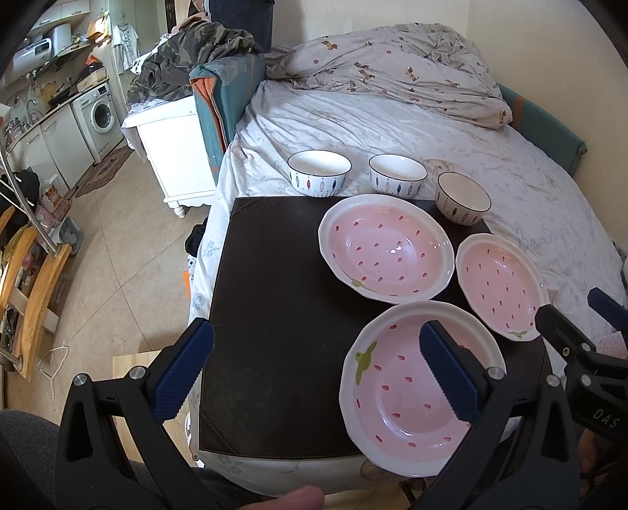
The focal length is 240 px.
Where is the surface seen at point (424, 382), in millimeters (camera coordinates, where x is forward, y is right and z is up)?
(218, 119, -143)

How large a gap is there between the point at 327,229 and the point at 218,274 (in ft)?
0.537

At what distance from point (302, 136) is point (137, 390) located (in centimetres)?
61.8

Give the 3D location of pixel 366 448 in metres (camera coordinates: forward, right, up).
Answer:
(0.159, 0.045, -0.174)

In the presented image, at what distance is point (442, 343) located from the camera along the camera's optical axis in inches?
3.22

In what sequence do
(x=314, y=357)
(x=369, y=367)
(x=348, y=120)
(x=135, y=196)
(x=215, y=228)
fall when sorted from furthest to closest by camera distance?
(x=135, y=196) → (x=348, y=120) → (x=215, y=228) → (x=314, y=357) → (x=369, y=367)

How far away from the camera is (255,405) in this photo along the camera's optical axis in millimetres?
211

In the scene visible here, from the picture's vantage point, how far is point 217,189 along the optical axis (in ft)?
1.437

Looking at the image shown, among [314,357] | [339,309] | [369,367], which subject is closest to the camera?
[369,367]

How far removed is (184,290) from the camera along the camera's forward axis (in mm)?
801

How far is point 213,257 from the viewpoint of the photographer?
1.105 feet

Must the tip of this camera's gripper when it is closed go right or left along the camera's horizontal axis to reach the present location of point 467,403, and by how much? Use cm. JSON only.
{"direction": "right", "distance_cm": 5.0}

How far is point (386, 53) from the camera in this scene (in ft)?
2.692

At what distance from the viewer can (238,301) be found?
290 millimetres

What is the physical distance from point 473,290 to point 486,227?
184mm

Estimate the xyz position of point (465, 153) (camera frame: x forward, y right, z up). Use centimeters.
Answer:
(57.2, 44.3, 29.1)

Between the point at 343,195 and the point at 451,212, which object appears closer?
the point at 451,212

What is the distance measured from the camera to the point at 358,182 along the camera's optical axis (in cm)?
45.9

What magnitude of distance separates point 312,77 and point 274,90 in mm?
228

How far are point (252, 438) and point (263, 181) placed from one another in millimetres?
418

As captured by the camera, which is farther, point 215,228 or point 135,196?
point 135,196

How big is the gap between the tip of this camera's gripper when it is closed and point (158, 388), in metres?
0.090

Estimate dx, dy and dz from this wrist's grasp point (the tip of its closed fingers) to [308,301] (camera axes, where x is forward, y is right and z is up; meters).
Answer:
(0.163, -0.009, -0.026)

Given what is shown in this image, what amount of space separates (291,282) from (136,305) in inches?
32.35

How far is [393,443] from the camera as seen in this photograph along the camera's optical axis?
0.170 meters

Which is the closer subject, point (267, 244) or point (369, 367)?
point (369, 367)

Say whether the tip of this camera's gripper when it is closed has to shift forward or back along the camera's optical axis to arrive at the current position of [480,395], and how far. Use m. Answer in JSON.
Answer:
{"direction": "back", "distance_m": 0.079}
